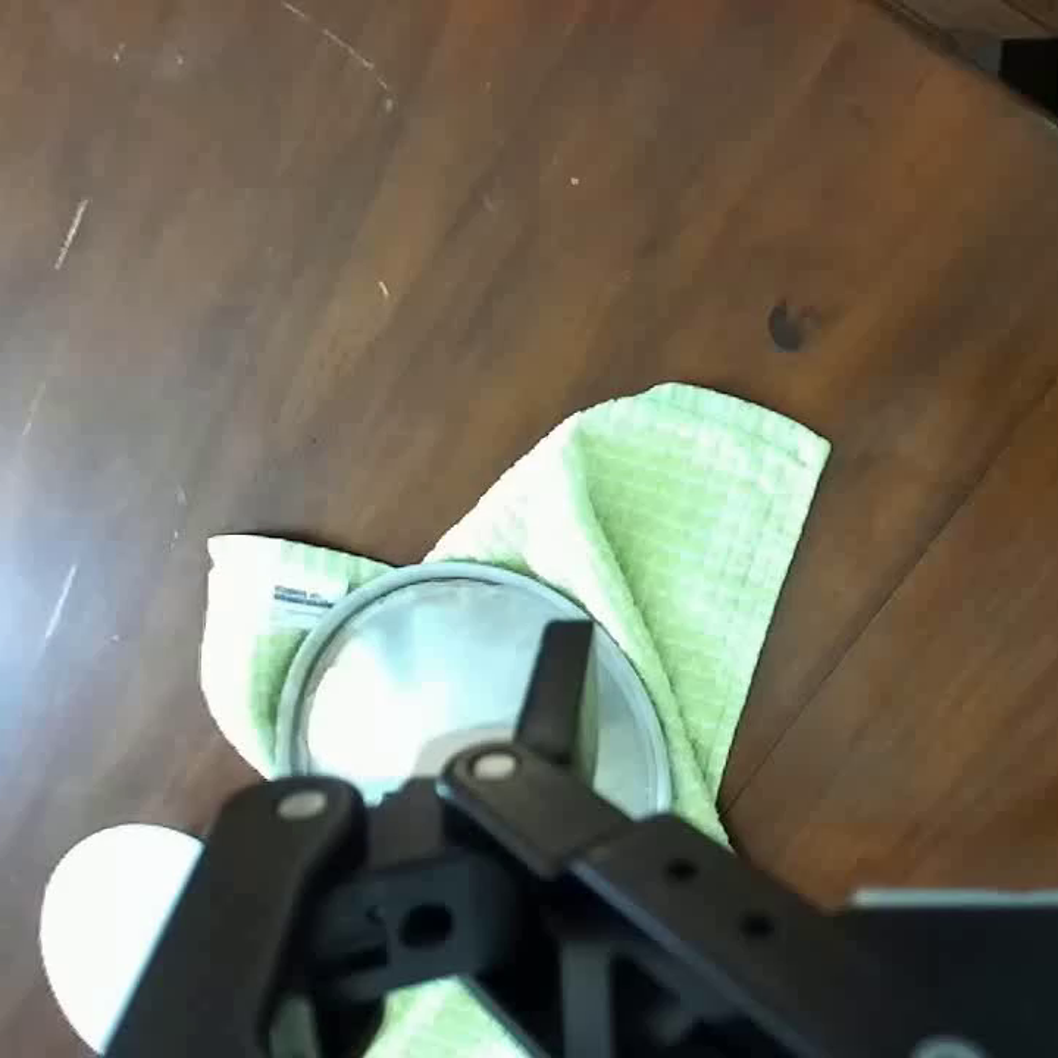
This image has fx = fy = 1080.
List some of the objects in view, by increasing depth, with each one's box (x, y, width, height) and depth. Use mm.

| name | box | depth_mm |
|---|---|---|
| light green cloth | [201, 384, 628, 673] | 449 |
| round metal lid | [276, 563, 396, 254] | 482 |
| white round object | [40, 824, 161, 230] | 560 |

